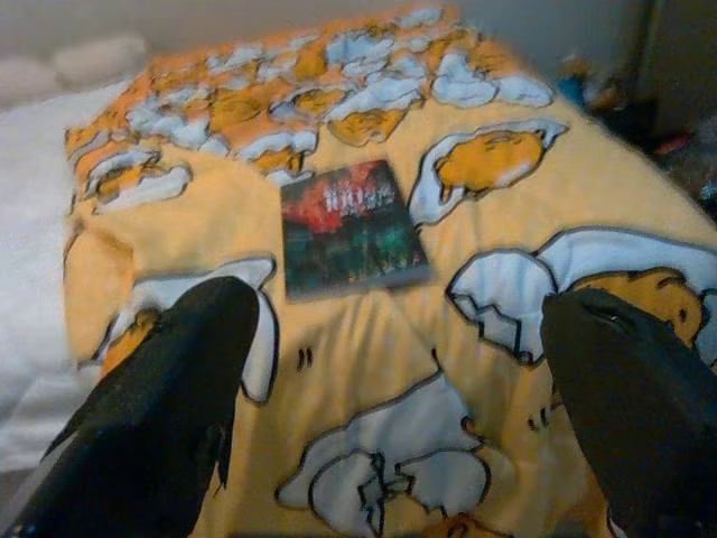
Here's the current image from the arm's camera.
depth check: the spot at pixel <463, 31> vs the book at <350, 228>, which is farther the spot at pixel <463, 31>
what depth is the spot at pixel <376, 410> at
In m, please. approximately 0.424 m
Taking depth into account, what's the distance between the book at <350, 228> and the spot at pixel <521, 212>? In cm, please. approximately 17.6 cm
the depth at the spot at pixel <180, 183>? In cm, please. approximately 60.9 cm
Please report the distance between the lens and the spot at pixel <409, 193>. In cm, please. approximately 51.8 cm
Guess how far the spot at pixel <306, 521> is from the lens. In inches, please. approximately 18.9 in
